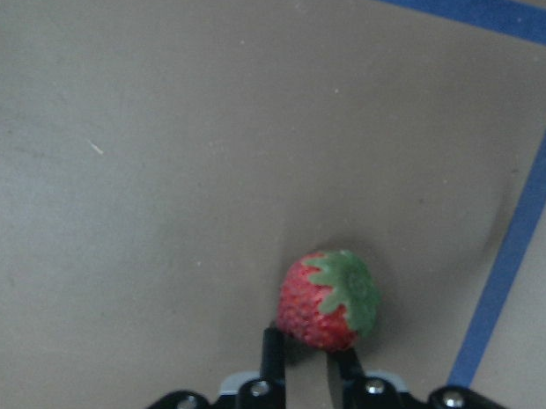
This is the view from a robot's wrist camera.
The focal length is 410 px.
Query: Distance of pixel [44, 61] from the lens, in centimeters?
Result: 12.8 cm
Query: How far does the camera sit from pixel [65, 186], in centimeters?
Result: 13.8 cm
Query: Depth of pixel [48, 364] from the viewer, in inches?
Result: 6.1 in
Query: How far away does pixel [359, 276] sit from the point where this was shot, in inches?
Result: 5.4 in
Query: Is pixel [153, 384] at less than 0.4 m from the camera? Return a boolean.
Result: true
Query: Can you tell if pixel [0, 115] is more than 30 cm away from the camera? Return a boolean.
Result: false
